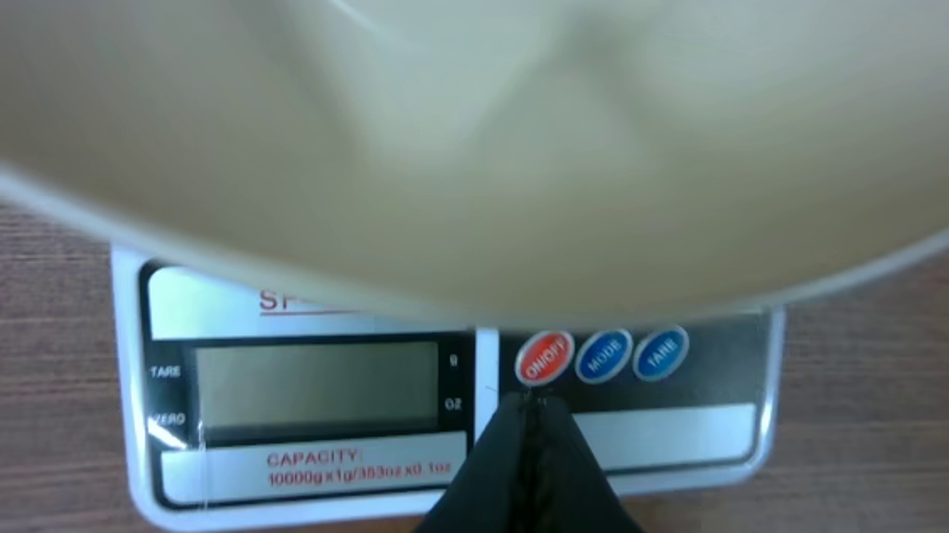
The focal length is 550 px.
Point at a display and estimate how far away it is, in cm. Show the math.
Pixel: (305, 383)
Edge pixels: (200, 387), (437, 383)
Span in the image = sqrt((437 - 200)^2 + (387 - 383)^2) = 237 px
True span: about 4.9 cm
Depth = focal length * true span / span in the image = 550 * 4.9 / 237 = 11.4 cm
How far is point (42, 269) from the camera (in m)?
0.125
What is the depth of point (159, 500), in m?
0.115
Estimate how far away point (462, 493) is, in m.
0.062
